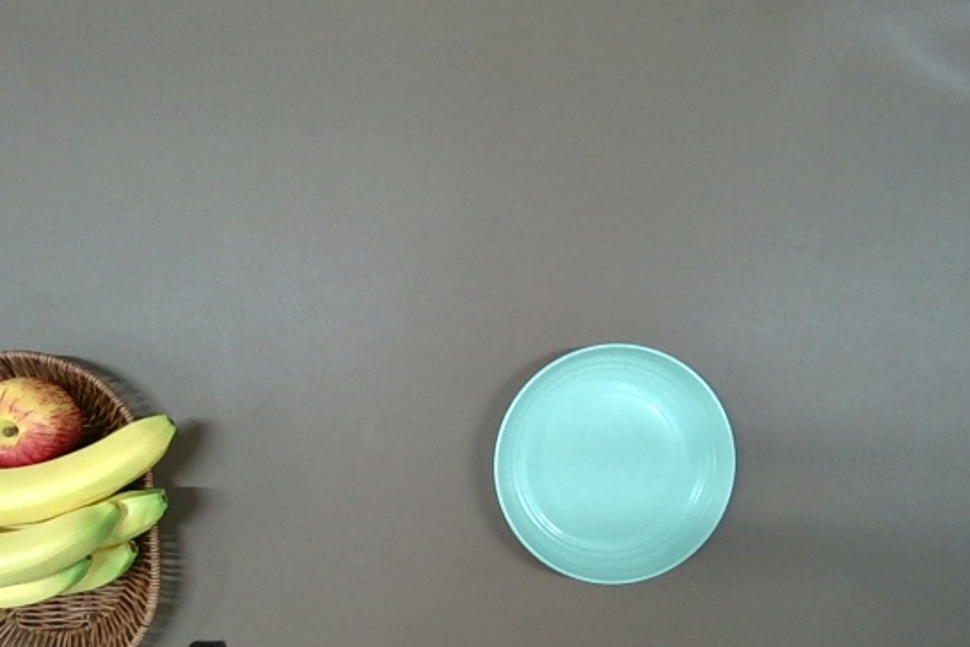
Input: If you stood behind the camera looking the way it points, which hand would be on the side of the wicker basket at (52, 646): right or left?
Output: Left
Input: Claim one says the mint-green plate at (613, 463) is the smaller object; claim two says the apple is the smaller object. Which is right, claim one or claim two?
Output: Claim two
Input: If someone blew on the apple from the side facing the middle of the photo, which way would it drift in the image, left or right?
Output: Left
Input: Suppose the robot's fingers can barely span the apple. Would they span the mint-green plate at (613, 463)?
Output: No
